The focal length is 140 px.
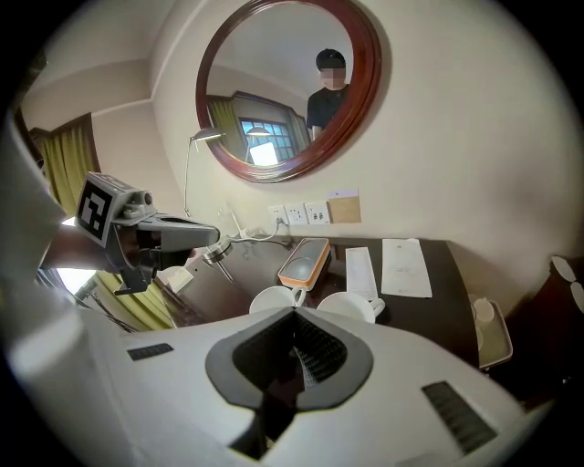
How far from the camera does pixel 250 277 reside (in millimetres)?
455

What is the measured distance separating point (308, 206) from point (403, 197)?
316 mm

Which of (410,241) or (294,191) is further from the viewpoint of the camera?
(294,191)

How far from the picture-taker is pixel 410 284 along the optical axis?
0.251m

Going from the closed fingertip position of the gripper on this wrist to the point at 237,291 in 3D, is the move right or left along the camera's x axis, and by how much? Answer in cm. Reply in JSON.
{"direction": "left", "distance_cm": 17.6}

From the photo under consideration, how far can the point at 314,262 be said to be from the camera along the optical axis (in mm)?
371

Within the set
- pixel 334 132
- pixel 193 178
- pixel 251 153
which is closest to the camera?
pixel 334 132

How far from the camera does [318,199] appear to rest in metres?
0.477

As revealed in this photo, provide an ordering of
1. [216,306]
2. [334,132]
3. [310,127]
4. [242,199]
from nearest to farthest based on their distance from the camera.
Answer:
[334,132] → [310,127] → [216,306] → [242,199]

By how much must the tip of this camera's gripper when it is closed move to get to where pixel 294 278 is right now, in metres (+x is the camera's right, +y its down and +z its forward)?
(0.008, 0.056, 0.235)

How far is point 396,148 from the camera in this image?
0.274 m

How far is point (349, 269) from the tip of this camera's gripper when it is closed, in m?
0.301

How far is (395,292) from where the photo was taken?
252 millimetres

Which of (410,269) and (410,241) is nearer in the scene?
(410,269)

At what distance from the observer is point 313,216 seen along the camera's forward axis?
51.9 cm

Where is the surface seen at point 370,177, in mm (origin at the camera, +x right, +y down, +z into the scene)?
(223, -171, 351)

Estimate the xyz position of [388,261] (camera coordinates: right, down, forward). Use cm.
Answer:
(25.8, 6.9, 33.0)

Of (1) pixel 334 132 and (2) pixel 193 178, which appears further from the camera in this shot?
(2) pixel 193 178

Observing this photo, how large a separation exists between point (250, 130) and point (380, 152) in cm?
46.1

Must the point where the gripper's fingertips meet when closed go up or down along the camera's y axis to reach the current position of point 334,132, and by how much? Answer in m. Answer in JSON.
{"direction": "up", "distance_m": 0.333}

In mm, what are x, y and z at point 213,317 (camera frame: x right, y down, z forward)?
(-239, 243, 336)

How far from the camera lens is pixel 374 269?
0.327m

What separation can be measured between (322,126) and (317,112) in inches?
1.76

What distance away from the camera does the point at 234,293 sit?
0.409 metres

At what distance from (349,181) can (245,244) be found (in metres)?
0.569

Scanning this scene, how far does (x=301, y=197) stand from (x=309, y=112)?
0.285 m

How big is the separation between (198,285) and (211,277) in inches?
2.57
